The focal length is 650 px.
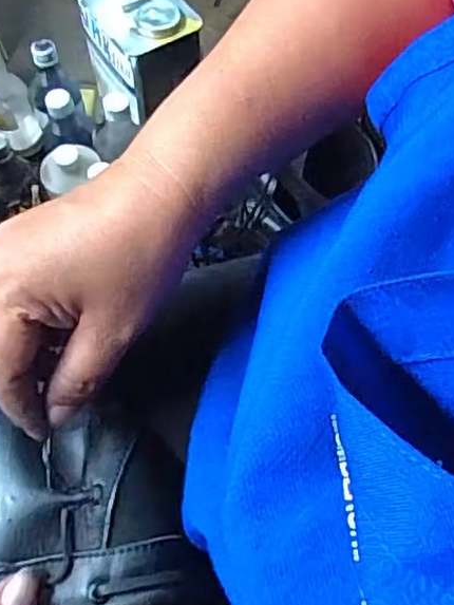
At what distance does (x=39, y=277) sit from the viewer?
9.93 inches

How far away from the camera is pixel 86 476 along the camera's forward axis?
12.01 inches

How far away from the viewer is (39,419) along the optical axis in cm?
28.8

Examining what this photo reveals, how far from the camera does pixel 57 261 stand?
25.3cm

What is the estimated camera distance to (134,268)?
262 millimetres

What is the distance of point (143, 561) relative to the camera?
0.963ft

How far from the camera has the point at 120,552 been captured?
0.29 meters

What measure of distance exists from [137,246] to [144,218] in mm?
12

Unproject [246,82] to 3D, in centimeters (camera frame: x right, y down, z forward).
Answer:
(0.8, -9.4, 26.9)

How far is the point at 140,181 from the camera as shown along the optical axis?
26.6 centimetres

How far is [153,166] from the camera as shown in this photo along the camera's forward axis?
266 mm

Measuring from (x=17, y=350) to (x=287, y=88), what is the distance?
15.5cm

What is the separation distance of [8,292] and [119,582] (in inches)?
5.13

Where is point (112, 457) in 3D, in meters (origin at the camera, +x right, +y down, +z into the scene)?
(-0.053, 0.069, 0.310)

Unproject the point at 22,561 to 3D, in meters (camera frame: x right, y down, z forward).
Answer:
(-0.086, 0.106, 0.289)

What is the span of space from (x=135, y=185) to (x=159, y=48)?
1.780ft

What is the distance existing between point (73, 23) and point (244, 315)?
968 mm
